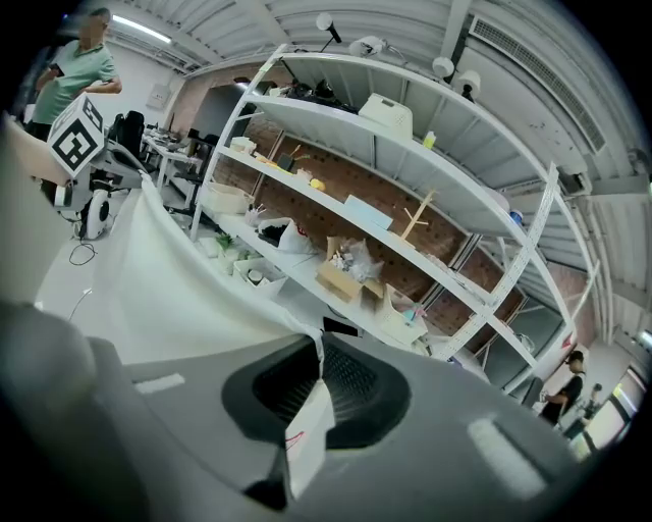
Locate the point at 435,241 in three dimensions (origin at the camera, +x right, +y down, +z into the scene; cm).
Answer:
(93.3, -14.2, 110.7)

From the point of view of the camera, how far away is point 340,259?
860 mm

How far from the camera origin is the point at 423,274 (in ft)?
3.926

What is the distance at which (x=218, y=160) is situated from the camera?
1630 millimetres

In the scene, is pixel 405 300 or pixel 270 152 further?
pixel 270 152

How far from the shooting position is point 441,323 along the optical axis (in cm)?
121.5

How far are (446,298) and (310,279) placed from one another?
4.179 ft

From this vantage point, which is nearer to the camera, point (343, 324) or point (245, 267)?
point (245, 267)

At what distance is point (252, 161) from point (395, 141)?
2.525ft

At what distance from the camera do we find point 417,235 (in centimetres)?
114.8

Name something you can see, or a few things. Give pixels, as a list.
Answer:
- cloth [308,433]

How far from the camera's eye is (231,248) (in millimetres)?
1154

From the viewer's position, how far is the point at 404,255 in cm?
62.6

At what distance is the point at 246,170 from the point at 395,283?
6.517 feet

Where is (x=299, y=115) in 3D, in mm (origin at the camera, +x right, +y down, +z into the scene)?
(-152, -901, 759)

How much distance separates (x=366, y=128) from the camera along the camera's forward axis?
564mm

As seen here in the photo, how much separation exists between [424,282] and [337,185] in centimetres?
115.1
